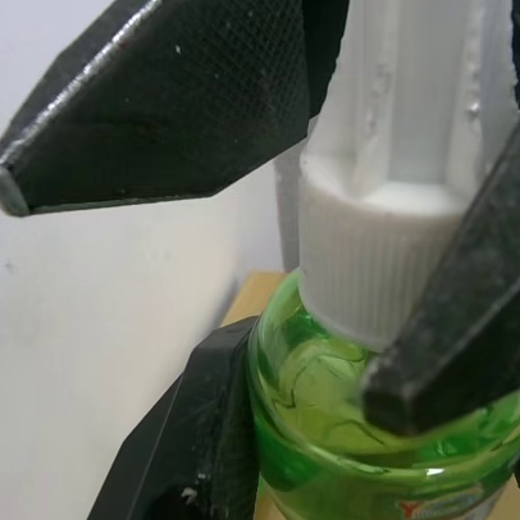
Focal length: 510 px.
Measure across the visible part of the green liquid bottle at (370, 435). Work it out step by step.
Real size ≈ 3.7 cm
Edge pixels: (250, 383), (500, 493)
Size in the image = √((500 − 250)² + (493 − 383)²) = 273 px
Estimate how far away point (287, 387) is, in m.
0.065
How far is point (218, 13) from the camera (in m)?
0.056
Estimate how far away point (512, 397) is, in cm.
6.5
